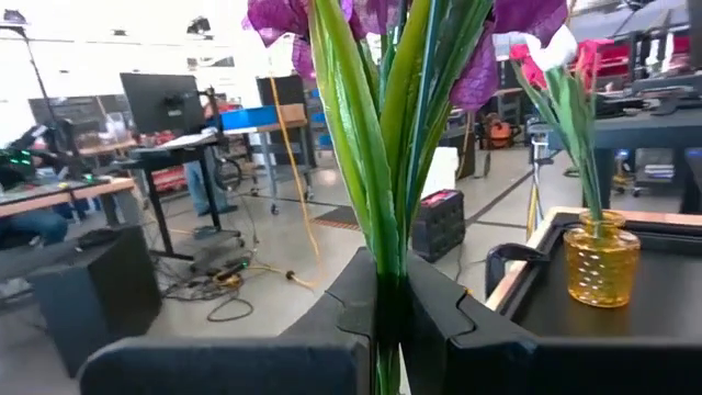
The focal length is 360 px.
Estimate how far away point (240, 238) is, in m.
3.30
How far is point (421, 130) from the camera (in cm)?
9.1
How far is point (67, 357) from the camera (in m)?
1.67
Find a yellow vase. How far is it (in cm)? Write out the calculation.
Location: (603, 248)
Edge pixels: (602, 221), (602, 306)
Size in the image = 306 − 221 = 85 px
Physical size ≈ 9.9 cm
Depth = focal length × physical size / size in the image = 360 × 9.9 / 85 = 41.9 cm
